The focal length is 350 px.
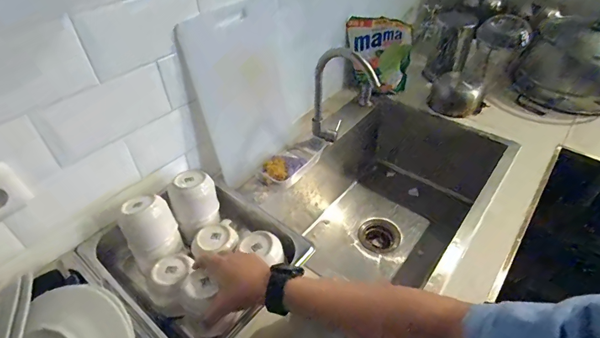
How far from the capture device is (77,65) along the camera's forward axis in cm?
48.8

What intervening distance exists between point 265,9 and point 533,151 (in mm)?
881

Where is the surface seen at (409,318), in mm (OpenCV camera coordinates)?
(121, 166, 389)

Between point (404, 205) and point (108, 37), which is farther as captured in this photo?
point (404, 205)

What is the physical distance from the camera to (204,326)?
0.48m

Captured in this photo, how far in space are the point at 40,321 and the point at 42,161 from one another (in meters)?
0.22

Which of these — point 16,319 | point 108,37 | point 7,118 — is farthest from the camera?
point 108,37

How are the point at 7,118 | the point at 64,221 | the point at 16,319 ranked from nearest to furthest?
the point at 16,319
the point at 7,118
the point at 64,221

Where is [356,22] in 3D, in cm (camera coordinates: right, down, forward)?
(15.4, -39.8, 95.1)

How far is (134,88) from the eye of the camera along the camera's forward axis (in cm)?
57.2

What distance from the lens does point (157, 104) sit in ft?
2.03

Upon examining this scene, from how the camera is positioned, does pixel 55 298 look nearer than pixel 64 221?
Yes

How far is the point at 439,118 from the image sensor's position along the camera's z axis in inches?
38.42

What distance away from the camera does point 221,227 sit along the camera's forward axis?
619mm

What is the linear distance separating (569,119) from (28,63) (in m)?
1.16

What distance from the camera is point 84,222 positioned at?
0.58 meters

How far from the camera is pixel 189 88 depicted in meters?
0.65

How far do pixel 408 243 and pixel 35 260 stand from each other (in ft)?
3.19

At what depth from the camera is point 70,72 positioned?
48.3 cm

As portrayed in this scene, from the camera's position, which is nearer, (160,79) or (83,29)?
(83,29)

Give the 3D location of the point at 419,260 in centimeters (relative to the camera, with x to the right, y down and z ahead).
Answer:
(38.4, 29.3, 112.4)

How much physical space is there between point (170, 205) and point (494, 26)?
924mm

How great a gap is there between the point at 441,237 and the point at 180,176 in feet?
2.69
